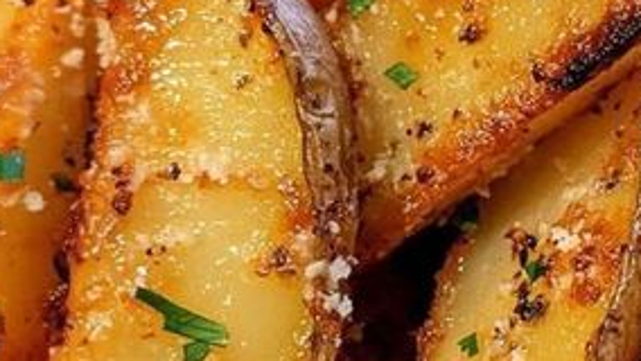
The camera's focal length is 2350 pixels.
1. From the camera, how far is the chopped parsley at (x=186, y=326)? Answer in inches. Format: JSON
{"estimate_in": 8.8}
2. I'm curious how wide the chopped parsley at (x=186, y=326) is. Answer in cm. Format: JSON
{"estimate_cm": 0.3}
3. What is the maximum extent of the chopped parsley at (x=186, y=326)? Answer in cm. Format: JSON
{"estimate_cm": 1.0}
